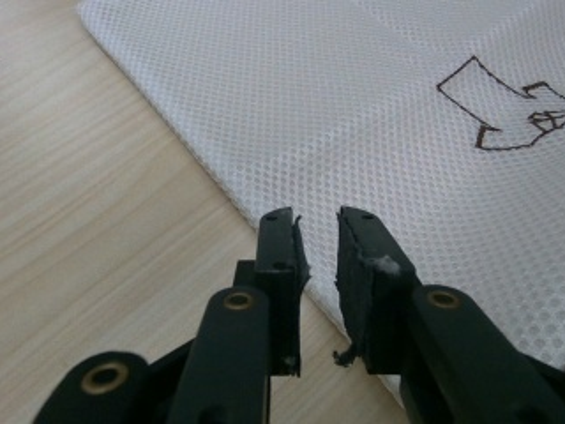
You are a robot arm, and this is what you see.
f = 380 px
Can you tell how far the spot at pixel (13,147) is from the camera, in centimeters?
roughly 19.1 centimeters
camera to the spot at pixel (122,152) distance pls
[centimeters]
roughly 18.7 centimeters
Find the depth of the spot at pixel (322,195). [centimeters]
roughly 17.2 centimeters
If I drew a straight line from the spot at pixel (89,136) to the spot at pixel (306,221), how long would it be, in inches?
roughly 4.6 inches
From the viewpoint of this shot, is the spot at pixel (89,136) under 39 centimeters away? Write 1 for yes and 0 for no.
1
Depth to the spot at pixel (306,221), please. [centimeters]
roughly 16.6 centimeters
